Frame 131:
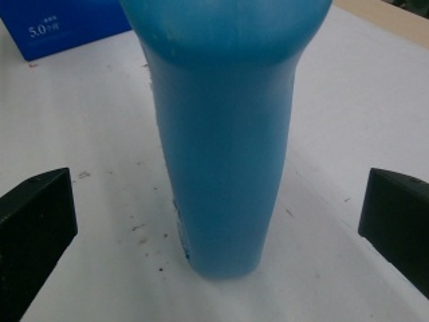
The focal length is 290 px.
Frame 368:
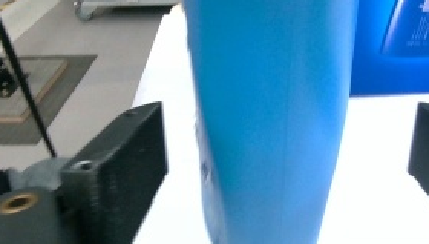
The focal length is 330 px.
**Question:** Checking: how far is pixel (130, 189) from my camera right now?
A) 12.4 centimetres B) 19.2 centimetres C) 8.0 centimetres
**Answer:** C

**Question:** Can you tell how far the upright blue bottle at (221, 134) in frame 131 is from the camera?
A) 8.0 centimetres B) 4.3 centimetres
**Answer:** A

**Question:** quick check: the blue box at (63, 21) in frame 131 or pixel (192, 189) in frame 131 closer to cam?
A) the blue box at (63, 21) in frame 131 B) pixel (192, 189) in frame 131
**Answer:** B

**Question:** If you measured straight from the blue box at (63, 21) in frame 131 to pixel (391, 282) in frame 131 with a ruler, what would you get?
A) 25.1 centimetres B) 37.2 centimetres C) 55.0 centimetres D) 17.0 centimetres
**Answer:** B

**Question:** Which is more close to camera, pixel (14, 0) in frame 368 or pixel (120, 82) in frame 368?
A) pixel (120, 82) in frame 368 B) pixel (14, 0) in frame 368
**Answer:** A

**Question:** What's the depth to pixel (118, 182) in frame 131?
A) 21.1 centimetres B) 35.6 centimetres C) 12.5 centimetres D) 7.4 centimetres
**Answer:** A

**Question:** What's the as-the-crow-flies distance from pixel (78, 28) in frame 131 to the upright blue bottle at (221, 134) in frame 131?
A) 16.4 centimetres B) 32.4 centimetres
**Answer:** B

